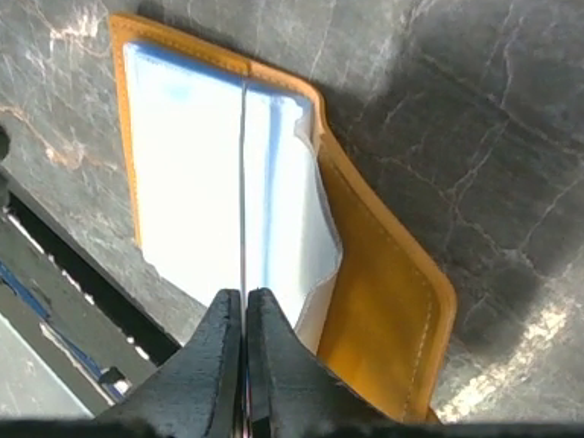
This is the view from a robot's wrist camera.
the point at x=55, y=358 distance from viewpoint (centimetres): 41.0
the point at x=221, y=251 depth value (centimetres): 22.5
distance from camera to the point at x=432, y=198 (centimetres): 17.3
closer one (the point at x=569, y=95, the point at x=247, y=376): point at x=247, y=376
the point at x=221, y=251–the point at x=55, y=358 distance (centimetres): 23.8
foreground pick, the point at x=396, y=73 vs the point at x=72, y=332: point at x=396, y=73
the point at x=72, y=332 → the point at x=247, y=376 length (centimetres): 31.0
